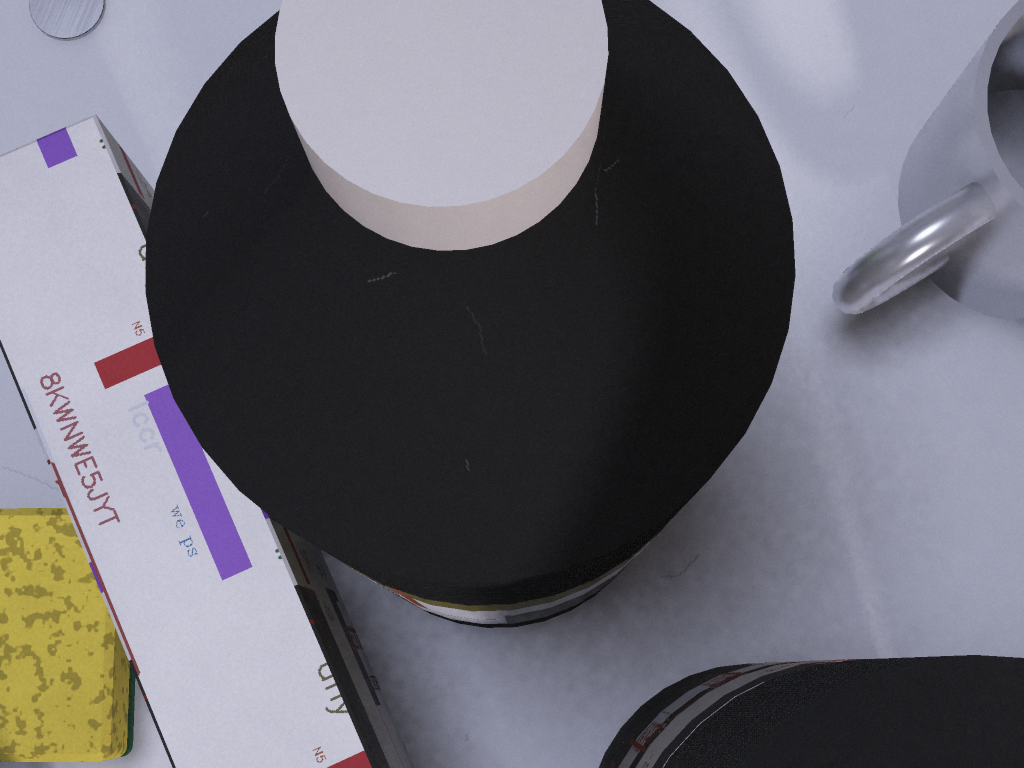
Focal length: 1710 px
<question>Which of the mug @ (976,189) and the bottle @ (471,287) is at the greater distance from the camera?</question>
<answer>mug</answer>
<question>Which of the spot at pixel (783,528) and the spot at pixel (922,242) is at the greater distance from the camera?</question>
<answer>spot at pixel (783,528)</answer>
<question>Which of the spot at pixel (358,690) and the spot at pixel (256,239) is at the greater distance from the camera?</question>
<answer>spot at pixel (358,690)</answer>
